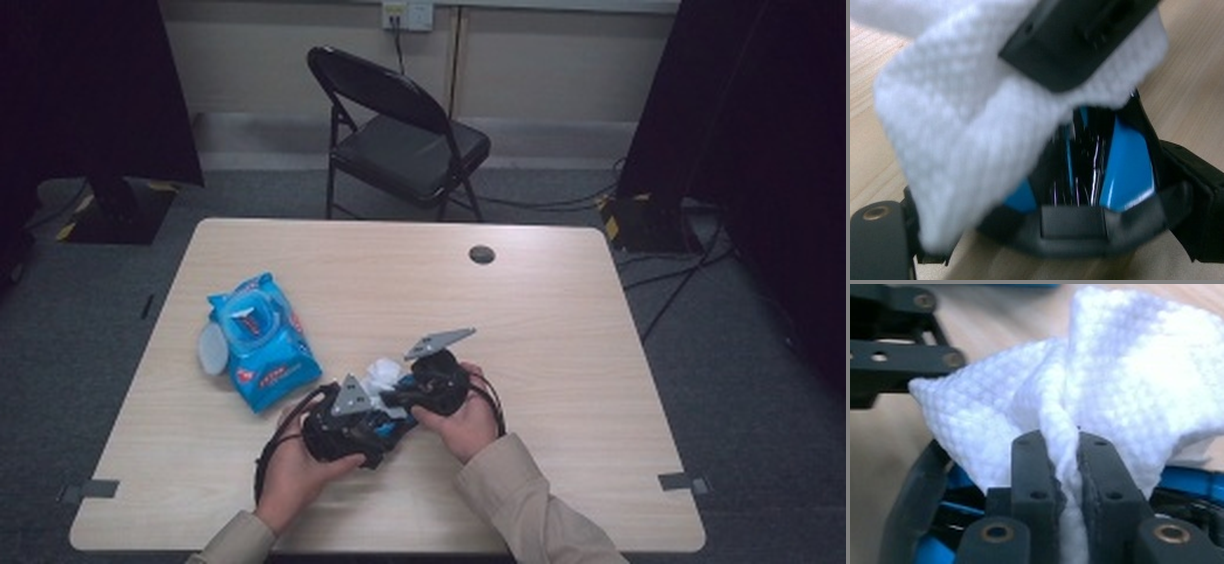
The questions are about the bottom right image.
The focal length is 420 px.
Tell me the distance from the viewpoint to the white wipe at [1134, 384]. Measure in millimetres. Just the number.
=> 99
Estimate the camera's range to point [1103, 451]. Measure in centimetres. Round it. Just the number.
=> 9
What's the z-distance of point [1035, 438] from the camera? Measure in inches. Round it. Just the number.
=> 4
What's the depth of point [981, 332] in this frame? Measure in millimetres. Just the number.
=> 206
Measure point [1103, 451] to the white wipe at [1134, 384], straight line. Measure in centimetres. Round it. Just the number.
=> 2
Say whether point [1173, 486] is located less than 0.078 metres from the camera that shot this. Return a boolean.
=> false
